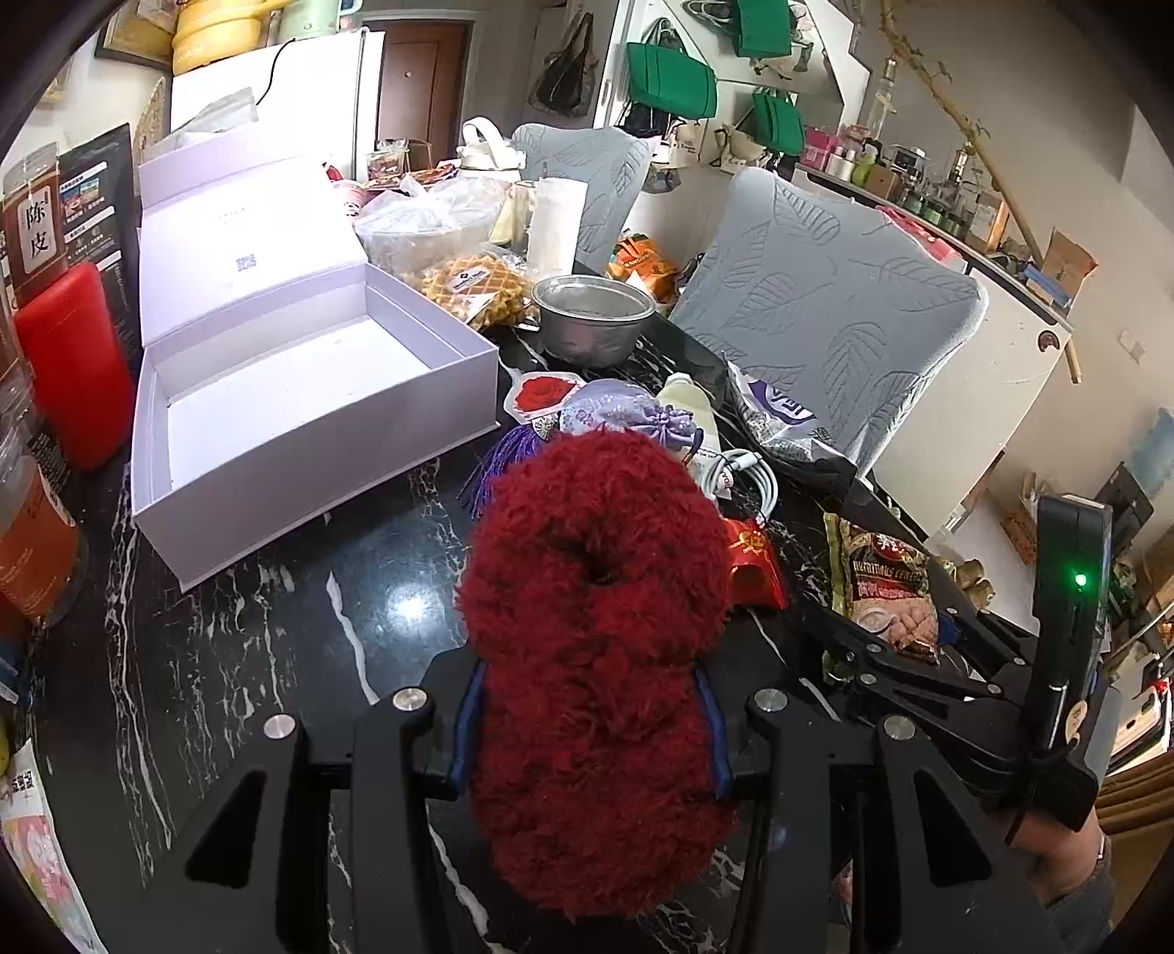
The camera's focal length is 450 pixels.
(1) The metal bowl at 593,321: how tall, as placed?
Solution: ~56 millimetres
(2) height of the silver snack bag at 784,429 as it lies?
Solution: ~47 millimetres
